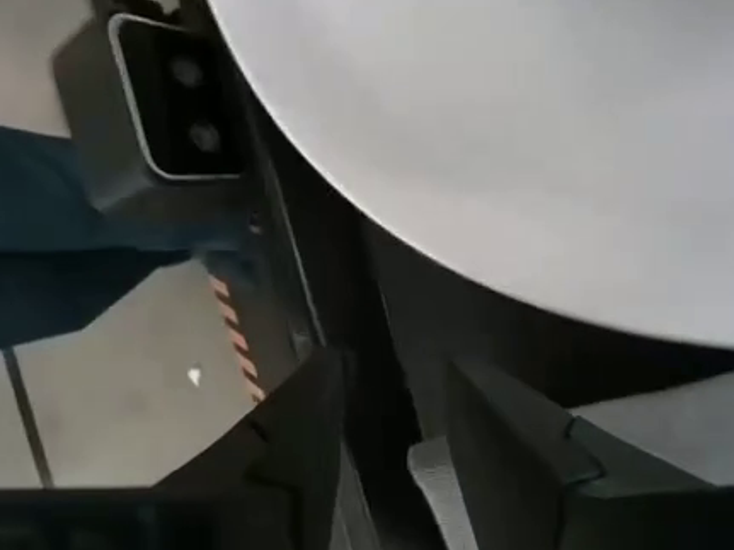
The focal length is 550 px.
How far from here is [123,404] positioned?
115.2 centimetres

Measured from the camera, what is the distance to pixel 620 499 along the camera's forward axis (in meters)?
0.055

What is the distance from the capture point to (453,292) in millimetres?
150

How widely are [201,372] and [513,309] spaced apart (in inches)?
38.25

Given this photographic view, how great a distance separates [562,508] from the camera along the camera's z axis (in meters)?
0.062

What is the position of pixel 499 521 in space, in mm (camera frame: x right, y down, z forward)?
(19, 36, 80)

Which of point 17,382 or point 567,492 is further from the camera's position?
point 17,382

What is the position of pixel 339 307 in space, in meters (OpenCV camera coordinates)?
(-0.008, 0.009, 0.156)

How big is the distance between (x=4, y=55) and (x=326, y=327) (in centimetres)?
140.1

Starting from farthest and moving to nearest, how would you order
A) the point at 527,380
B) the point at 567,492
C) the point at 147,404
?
the point at 147,404 → the point at 527,380 → the point at 567,492

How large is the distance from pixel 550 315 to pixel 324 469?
0.085 m

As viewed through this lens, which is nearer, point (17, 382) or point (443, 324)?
point (443, 324)

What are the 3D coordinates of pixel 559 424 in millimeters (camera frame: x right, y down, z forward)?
(26, 20, 74)

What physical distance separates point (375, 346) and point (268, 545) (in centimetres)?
11.9

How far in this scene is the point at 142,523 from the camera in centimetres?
3.3

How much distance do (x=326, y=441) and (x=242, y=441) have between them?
13mm

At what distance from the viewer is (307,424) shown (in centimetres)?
7.2

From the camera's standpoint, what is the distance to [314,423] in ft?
0.240

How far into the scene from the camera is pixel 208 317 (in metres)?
1.007

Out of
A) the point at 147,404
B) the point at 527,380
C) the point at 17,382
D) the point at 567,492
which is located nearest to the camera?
the point at 567,492

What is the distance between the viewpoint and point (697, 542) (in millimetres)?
43

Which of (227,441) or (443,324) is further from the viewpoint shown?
(443,324)

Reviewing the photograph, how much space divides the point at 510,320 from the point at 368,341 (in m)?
0.040
